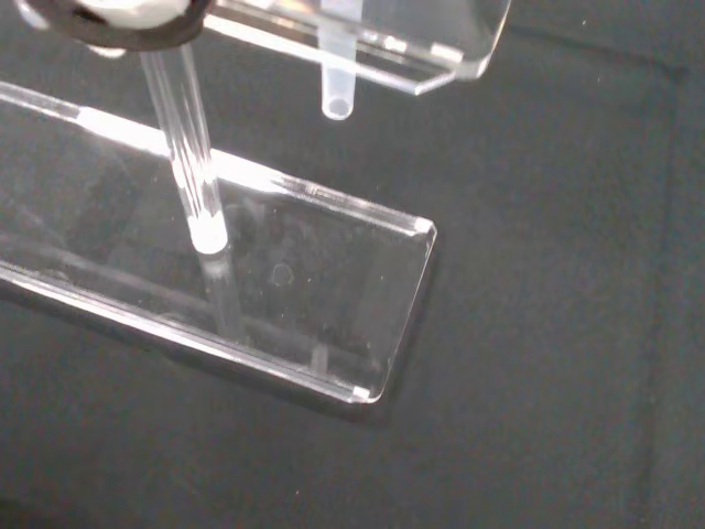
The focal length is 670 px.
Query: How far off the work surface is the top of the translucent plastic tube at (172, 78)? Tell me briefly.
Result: Its top is 124 millimetres up.
